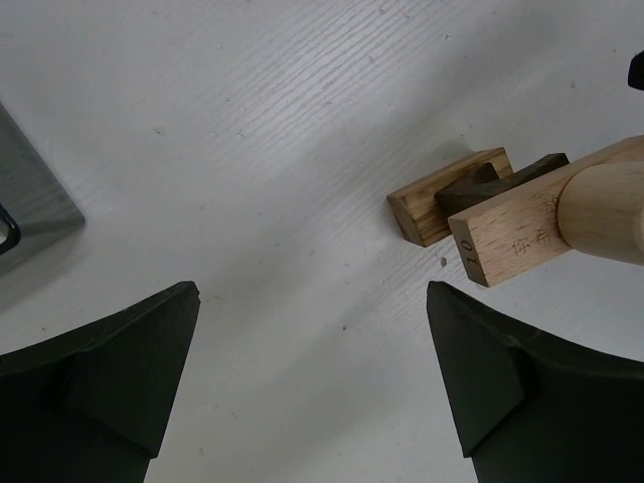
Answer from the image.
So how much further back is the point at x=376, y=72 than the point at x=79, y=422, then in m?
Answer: 0.13 metres
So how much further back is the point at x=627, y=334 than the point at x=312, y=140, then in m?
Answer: 0.05 metres
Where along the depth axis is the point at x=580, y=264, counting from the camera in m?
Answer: 0.25 metres
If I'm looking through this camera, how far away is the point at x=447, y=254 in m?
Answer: 0.23 metres
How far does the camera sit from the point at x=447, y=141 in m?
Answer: 0.22 metres
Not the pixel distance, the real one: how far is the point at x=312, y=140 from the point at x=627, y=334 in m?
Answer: 0.24 metres
